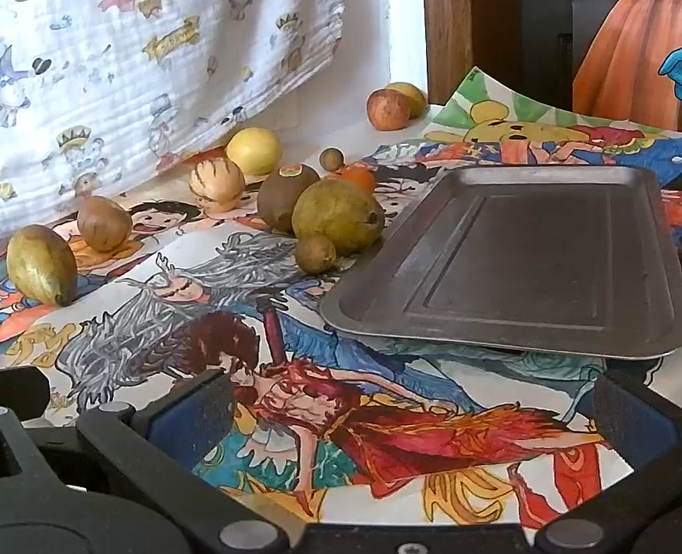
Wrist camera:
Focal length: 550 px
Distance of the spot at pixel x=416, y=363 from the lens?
approximately 279 mm
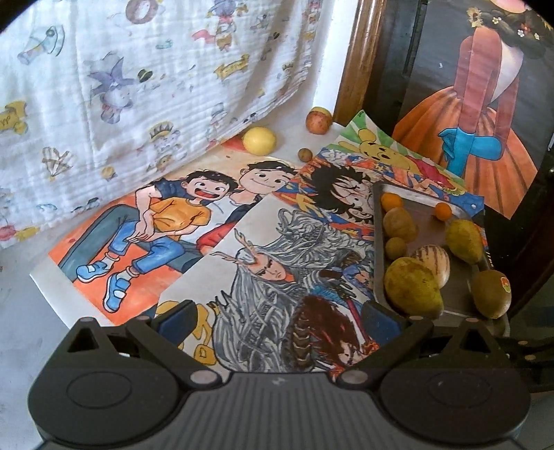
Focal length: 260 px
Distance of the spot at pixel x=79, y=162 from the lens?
approximately 183 mm
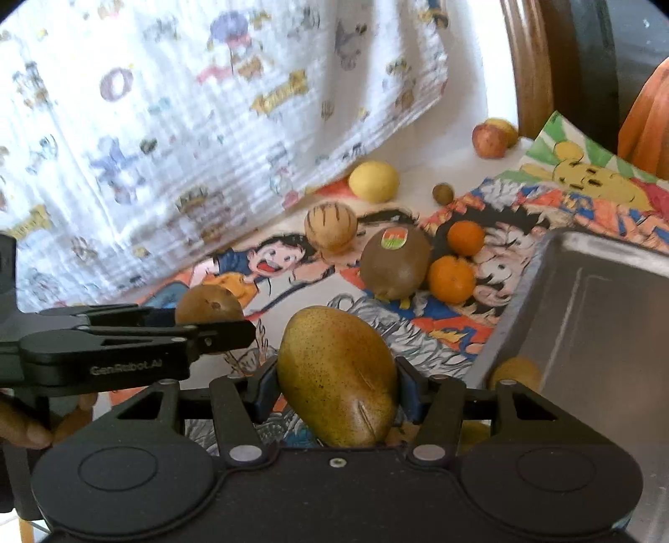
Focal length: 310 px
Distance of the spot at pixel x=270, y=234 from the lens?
approximately 365 mm
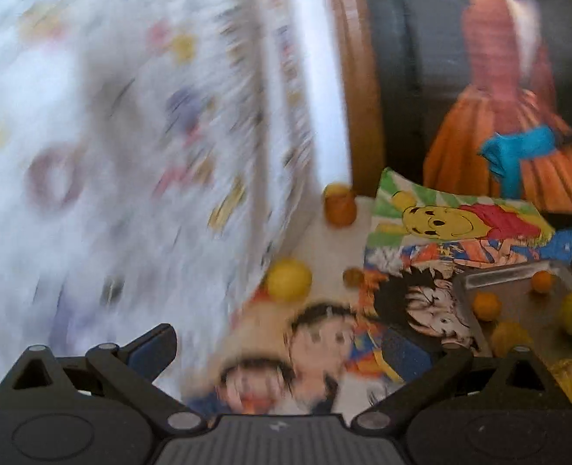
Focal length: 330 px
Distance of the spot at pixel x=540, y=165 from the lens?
approximately 689 mm
